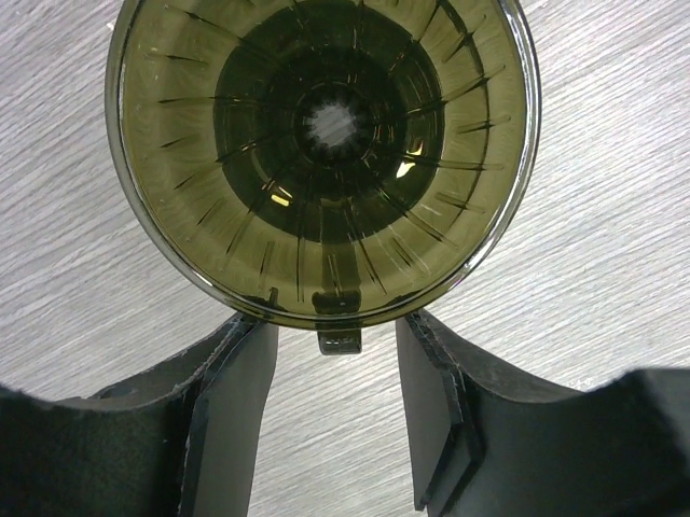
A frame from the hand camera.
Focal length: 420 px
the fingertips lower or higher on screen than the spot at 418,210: Lower.
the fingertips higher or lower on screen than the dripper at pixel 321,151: Lower.
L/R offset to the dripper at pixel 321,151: Left: 0.2 in.
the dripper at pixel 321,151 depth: 6.8 in.
